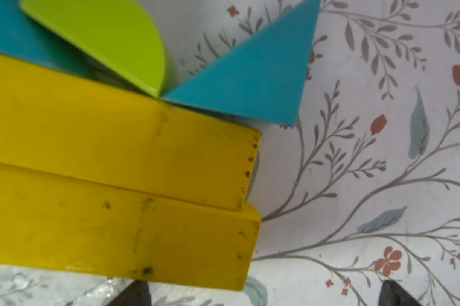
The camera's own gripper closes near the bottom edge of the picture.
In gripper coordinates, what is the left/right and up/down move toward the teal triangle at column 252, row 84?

In the gripper frame, pointing the fingers straight at the teal triangle at column 252, row 84 calls for a shift of 0.5 centimetres to the left and 7.1 centimetres up.

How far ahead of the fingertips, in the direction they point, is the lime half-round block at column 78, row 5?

Approximately 0.9 centimetres.

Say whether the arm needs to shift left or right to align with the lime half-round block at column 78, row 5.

The lime half-round block at column 78, row 5? left.

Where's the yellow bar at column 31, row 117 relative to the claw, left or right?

Pretty sure it's left.

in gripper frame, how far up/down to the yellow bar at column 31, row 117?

The TCP, moving up or down in gripper coordinates to center on the yellow bar at column 31, row 117, needs to go 6.3 centimetres up.

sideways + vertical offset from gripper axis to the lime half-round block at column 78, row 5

You'd move 4.8 centimetres to the left and 9.0 centimetres up.

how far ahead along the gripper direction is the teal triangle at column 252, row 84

Approx. 1.4 centimetres.

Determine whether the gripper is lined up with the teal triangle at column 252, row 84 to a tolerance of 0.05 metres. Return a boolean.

false

